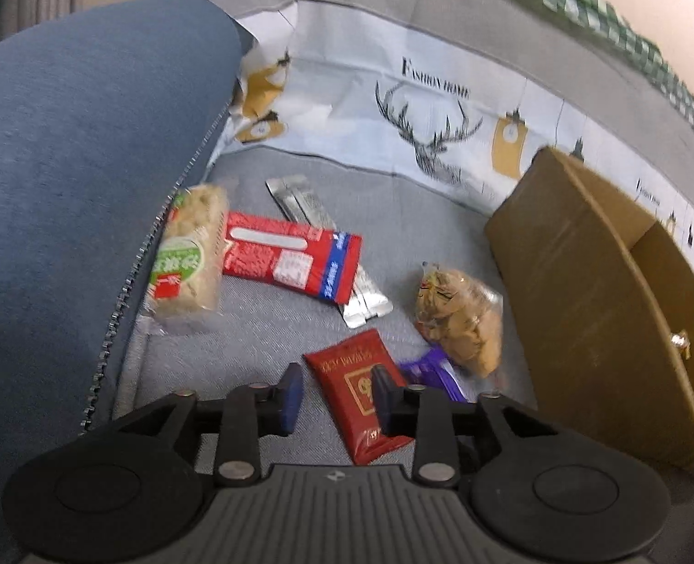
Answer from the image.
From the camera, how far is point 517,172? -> About 51.0 cm.
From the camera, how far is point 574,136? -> About 50.3 cm.
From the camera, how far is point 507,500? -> About 4.6 cm.
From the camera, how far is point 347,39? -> About 38.7 cm.
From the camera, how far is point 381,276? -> About 27.5 cm.
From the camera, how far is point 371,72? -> About 42.1 cm.
